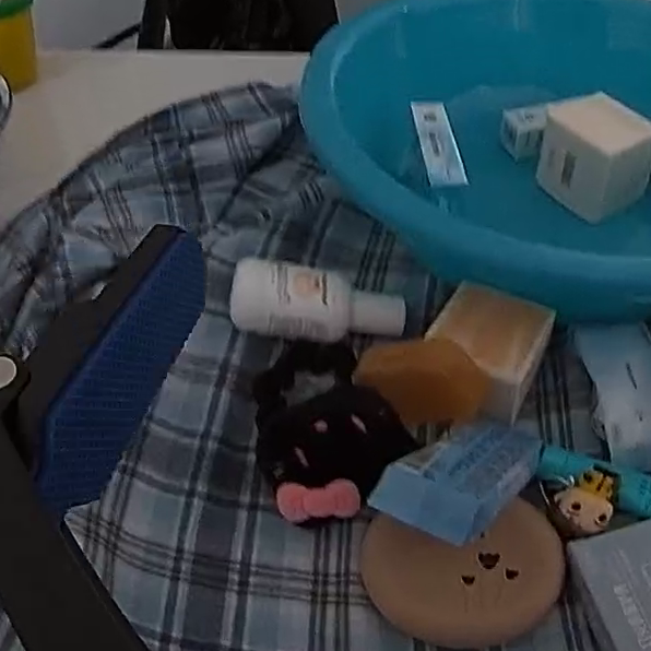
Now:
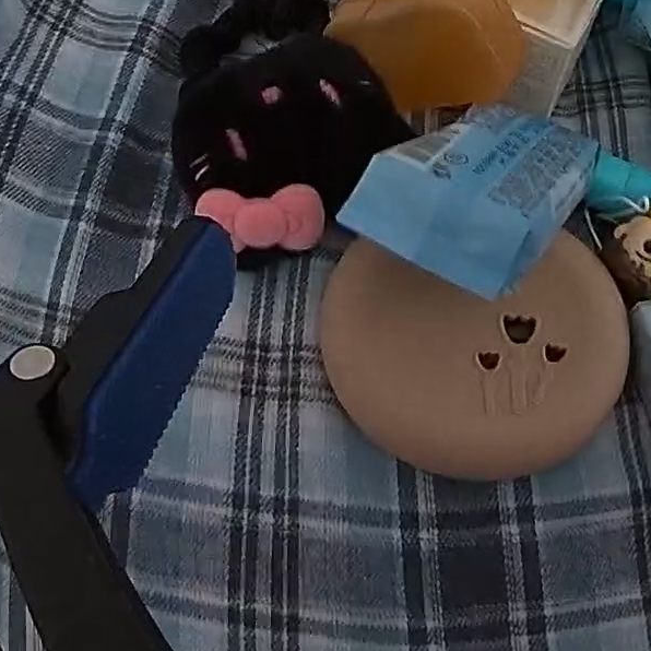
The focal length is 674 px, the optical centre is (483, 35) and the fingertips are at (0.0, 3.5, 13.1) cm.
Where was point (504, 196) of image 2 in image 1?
[466, 488]
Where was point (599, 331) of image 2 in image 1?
[541, 560]
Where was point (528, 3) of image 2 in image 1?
[490, 354]
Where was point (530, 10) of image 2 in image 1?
[491, 359]
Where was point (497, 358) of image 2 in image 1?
[474, 578]
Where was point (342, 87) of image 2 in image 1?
[366, 419]
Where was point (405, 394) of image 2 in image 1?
[416, 600]
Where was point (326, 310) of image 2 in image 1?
[363, 553]
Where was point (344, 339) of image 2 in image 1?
[376, 569]
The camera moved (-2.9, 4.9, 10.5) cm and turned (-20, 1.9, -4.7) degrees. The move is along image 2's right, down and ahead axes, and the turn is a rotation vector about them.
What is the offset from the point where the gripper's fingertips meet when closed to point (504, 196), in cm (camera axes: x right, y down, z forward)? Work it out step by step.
Match in image 1: (466, 488)
Lens distortion: too large to triangulate
Depth by eye ≈ 14.9 cm
Right of the camera = (x - centre x) × depth / focal length = (504 - 483) × 14.9 / 674 = 0.5 cm
Down from the camera = (y - centre y) × depth / focal length = (196 - 35) × 14.9 / 674 = 3.6 cm
From the fingertips = (right, down, depth) - fingertips = (0.5, 3.6, 14.9) - (0.0, 3.5, 13.1) = (0.5, 0.1, 1.8) cm
Between the fingers? no
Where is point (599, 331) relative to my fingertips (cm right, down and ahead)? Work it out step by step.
Match in image 1: (541, 560)
Lens distortion: noticeable, but triangulation still works here
Corrected for the turn = (541, 560) rotated by (20, -1.9, 4.7) degrees = (483, 254)
Disparity in x = 483 - 599 = -116 px
Pixels from centre = 483 - 483 = 0 px
Depth = (focal length × move right - pixels from centre × move ahead) / disparity = (674 × (-2.9) - 0 × 10.5) / (-116) = (-1954.6 - 0) / (-116) = -1954.6 / (-116) = 16.8 cm
Right of the camera ≈ 3.1 cm
Down from the camera ≈ 8.0 cm
From the fingertips = (right, down, depth) - fingertips = (3.1, 8.0, 16.8) - (0.0, 3.5, 13.1) = (3.1, 4.5, 3.7) cm
Between the fingers? no
